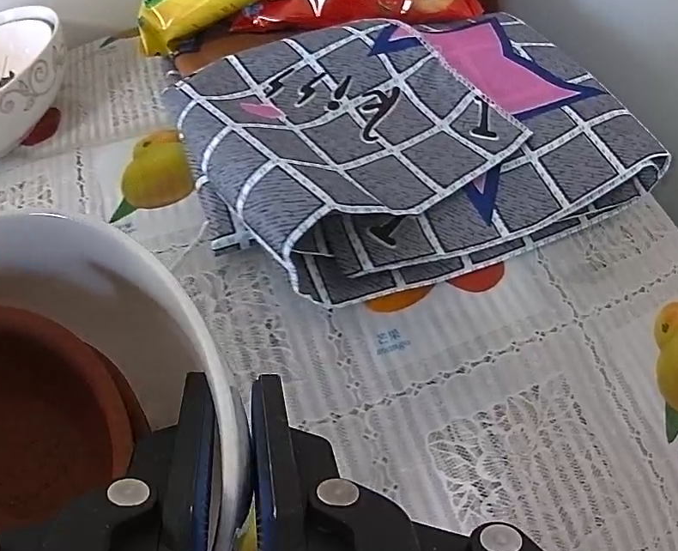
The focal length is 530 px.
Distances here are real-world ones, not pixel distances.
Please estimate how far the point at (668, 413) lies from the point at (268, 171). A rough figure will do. 235 millimetres
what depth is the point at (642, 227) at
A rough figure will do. 290 millimetres
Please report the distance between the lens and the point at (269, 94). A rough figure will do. 307 millimetres
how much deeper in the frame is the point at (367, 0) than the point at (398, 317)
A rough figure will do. 98 millimetres
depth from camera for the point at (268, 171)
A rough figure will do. 238 millimetres
